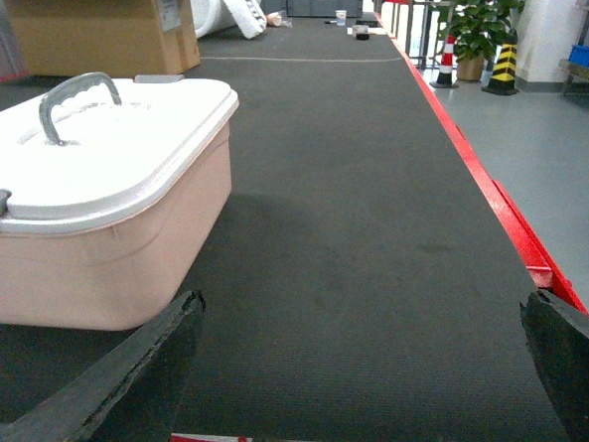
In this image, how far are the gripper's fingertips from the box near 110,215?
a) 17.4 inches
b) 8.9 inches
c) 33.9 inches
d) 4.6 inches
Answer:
b)
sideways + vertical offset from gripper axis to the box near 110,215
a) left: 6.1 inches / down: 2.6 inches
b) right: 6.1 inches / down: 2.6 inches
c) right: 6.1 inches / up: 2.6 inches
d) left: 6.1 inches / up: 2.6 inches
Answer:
a)
